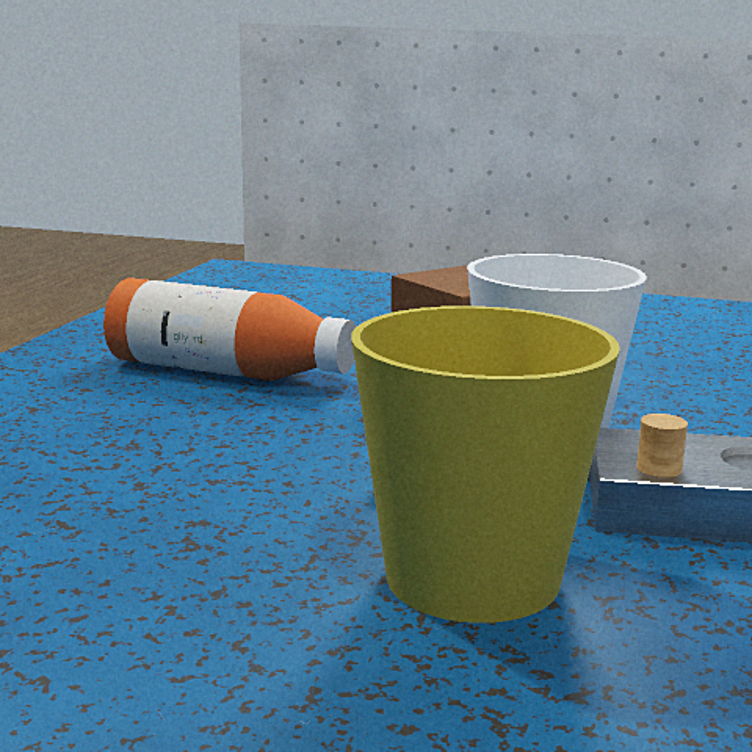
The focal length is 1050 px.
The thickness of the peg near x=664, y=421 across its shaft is 1.9 centimetres.
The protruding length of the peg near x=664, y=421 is 2.1 centimetres.
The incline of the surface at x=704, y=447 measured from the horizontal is 0°.
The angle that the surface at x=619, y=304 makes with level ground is 81°.
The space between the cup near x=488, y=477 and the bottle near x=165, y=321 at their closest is 17.4 centimetres.
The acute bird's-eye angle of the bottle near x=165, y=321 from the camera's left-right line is 21°.
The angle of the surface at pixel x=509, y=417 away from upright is 9°.
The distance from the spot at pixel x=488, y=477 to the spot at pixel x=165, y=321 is 31.3 centimetres.
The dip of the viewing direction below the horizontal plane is 18°.
